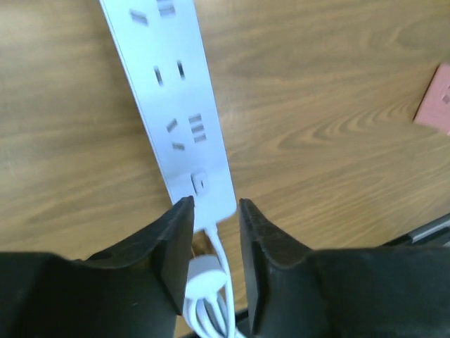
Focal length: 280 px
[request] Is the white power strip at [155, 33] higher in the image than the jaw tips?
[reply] yes
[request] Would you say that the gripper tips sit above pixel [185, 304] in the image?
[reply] yes
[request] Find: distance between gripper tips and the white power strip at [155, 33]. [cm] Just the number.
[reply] 9.2
